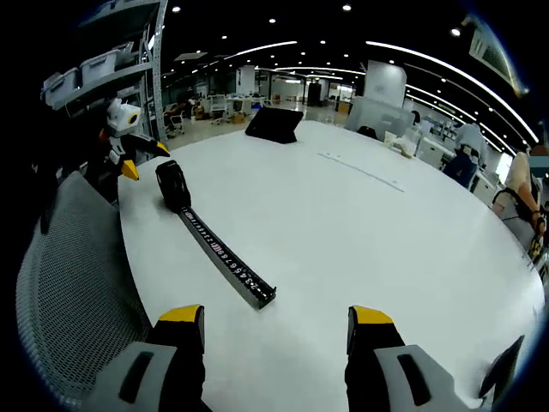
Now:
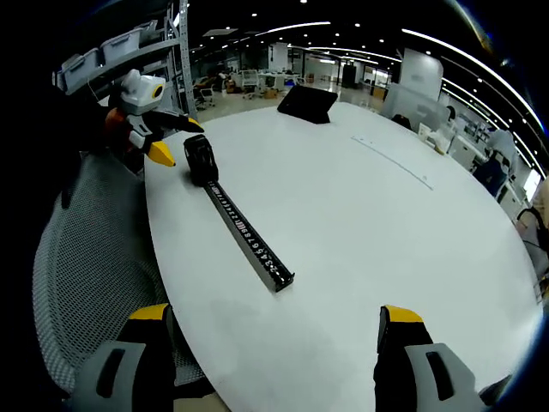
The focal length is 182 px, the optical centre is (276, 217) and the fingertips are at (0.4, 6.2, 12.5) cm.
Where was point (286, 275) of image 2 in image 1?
[267, 290]
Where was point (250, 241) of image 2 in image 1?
[228, 262]
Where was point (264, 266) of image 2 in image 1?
[245, 284]
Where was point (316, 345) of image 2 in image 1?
[303, 355]
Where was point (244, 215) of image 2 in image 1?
[219, 238]
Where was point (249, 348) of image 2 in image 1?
[239, 367]
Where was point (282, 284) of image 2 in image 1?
[265, 300]
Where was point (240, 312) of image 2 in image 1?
[226, 332]
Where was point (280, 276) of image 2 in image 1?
[261, 292]
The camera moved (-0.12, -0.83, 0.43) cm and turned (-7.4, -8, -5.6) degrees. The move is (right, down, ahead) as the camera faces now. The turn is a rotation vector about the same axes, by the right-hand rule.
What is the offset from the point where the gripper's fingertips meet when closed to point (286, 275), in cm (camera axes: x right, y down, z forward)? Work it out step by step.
In image 1: (267, 290)
Lens distortion: too large to triangulate
Depth ~ 19.6 cm
Right of the camera ~ 1.1 cm
Down from the camera ~ 6.4 cm
Offset = (right, down, depth) - fingertips = (1.1, 6.4, 19.6) - (0.4, 6.2, 12.5) = (0.7, 0.2, 7.1) cm
Between the fingers? no
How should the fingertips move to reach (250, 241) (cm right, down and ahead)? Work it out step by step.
In image 1: (228, 262)
Lens distortion: small
Corrected for the turn = (228, 262) rotated by (7.4, 8, 5.6) degrees = (252, 233)
Shift in y = 233 - 241 = -8 px, too small to triangulate
Depth ~ 23.2 cm
Right of the camera = (x - centre x) * depth / focal length = (250 - 276) * 23.2 / 182 = -3.3 cm
Down from the camera = (y - centre y) * depth / focal length = (241 - 217) * 23.2 / 182 = 3.1 cm
Offset = (right, down, depth) - fingertips = (-3.3, 3.1, 23.2) - (0.4, 6.2, 12.5) = (-3.7, -3.1, 10.7) cm
Between the fingers? no
